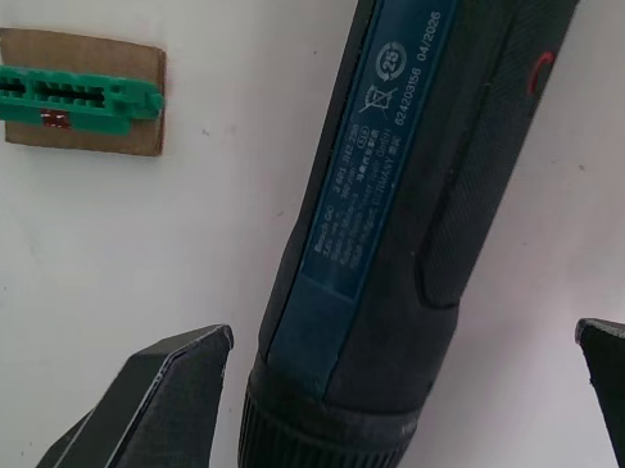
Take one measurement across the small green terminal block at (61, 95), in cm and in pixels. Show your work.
Physical size ≈ 1.3 cm
Endpoints: (58, 127), (64, 72)
Apparent size = √((64 - 58)² + (127 - 72)²) = 55 px
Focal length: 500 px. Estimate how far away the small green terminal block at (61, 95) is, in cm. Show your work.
Depth = focal length · physical size / apparent size = 500 · 1.3 / 55 = 11.8 cm
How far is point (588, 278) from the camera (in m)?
0.120
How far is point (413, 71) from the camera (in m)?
0.081
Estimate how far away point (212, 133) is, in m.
0.129
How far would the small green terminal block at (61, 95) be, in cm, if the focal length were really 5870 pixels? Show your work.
Depth = focal length · physical size / apparent size = 5870 · 1.3 / 55 = 138.7 cm
